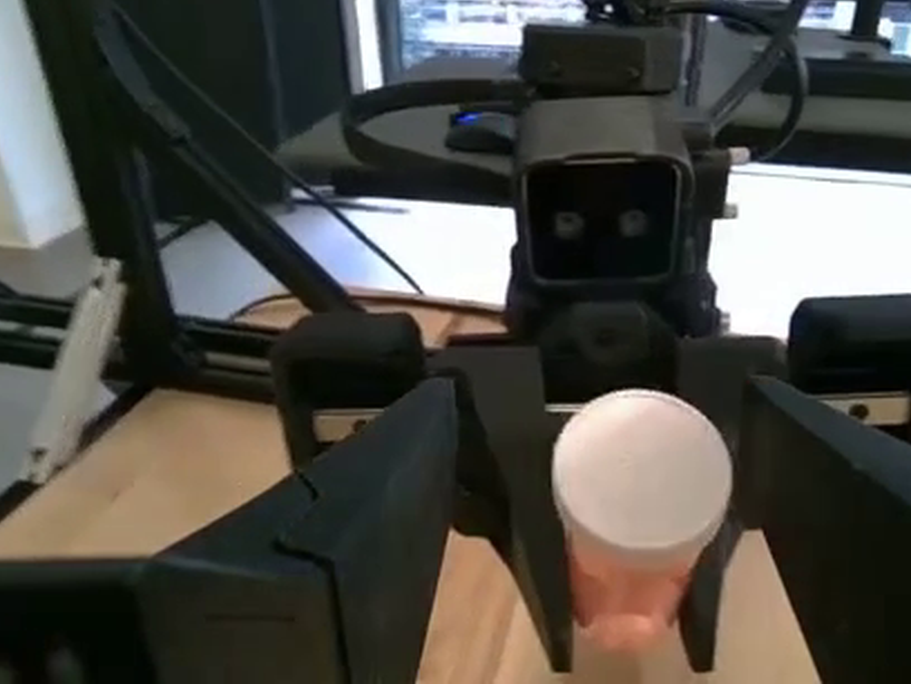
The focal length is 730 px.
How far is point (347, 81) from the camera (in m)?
3.148
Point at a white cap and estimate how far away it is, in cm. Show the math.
Position in the image: (639, 457)
Opposite edges: (552, 479), (731, 479)
Span in pixels = 731 − 552 = 179 px
True span ≈ 2.5 cm
Distance = focal length × true span ÷ span in pixels = 730 × 2.5 ÷ 179 = 10.2 cm
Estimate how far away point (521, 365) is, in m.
0.185
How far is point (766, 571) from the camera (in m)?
0.406
